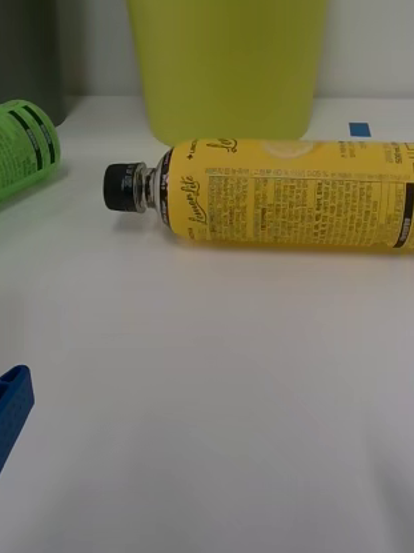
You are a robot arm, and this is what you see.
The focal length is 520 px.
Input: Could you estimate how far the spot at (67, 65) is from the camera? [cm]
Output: about 60.1 cm
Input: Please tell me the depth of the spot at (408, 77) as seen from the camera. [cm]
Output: about 56.2 cm
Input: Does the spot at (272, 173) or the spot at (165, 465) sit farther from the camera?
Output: the spot at (272, 173)
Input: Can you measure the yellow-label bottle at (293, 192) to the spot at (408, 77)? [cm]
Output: about 36.9 cm
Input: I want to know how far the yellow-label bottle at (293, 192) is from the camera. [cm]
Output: about 29.1 cm
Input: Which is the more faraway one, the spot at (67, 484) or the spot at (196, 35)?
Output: the spot at (196, 35)
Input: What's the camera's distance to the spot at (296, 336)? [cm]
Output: about 26.5 cm
